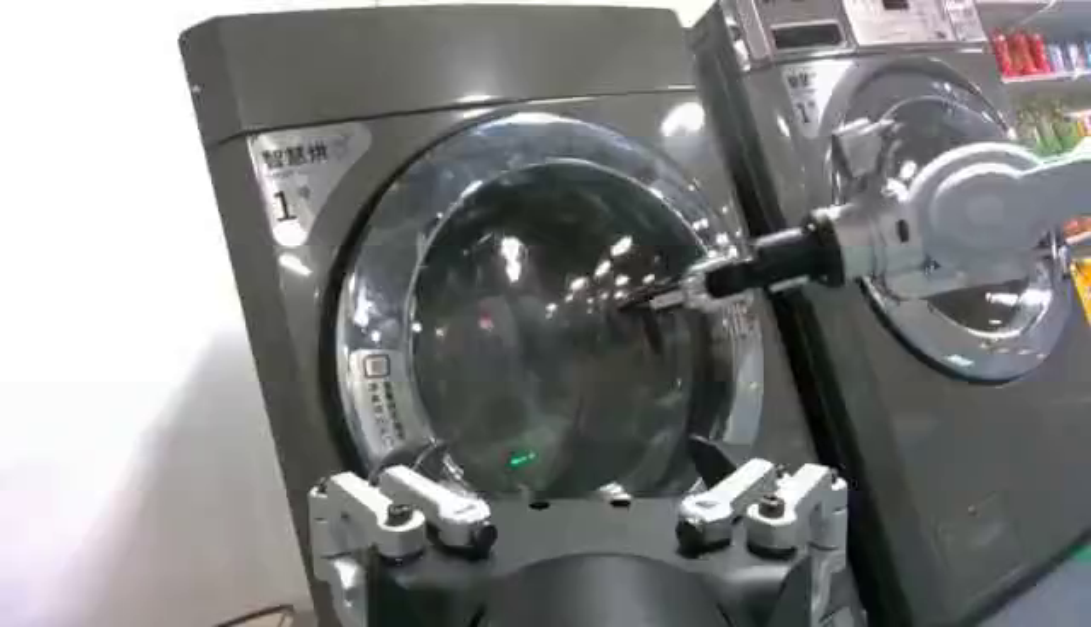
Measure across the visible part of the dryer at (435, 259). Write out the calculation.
Real span ≈ 65.8 cm
Opposite edges: (243, 305), (729, 189)
Span in the image = sqrt((729 - 243)^2 + (305 - 189)^2) = 500 px
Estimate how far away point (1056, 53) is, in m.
2.485
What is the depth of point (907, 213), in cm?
43.0
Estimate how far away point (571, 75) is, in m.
0.753
